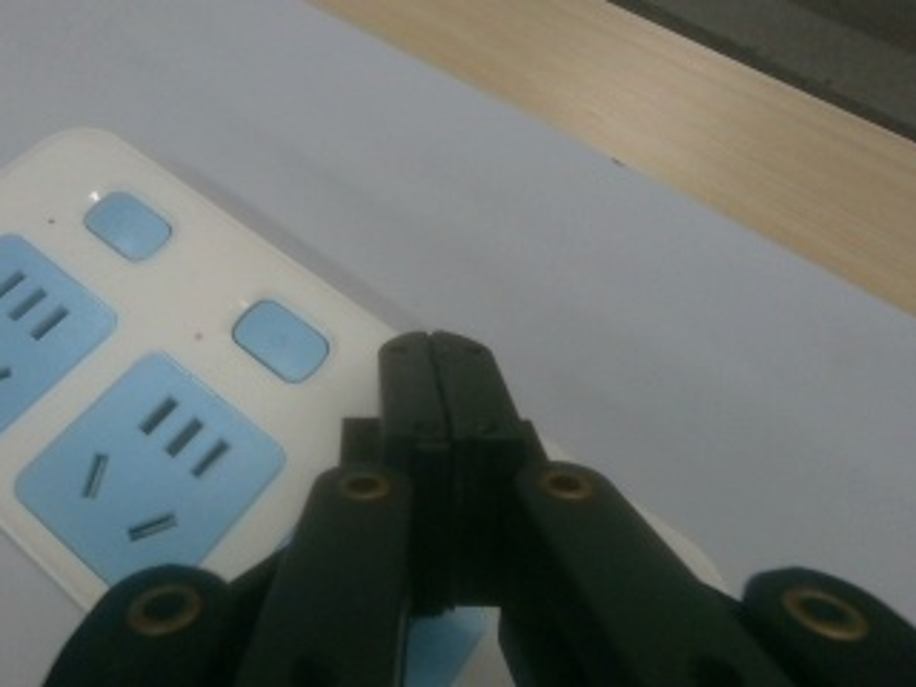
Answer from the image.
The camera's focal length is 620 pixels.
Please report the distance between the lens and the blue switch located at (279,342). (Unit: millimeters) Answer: 119 millimeters
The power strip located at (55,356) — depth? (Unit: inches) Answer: 4.6 inches
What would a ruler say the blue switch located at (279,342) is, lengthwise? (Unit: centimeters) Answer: 1.8 centimeters
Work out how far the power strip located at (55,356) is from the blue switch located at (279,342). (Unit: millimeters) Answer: 41 millimeters
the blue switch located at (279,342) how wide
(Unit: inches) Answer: 0.5 inches
